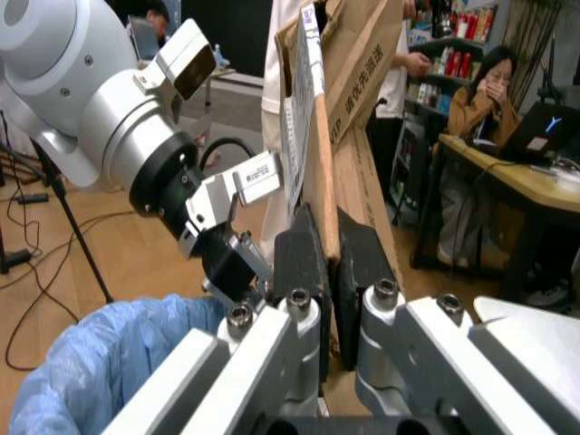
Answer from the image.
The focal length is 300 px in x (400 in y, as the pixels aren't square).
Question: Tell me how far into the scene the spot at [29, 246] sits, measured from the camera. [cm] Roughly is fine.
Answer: 166 cm.

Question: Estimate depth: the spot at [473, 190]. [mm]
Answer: 1831 mm.

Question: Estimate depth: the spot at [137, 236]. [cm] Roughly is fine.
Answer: 190 cm.

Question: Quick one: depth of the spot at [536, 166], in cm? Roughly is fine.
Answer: 149 cm.

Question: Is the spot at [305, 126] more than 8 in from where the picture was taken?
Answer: No.

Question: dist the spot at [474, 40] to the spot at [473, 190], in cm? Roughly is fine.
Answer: 112 cm.

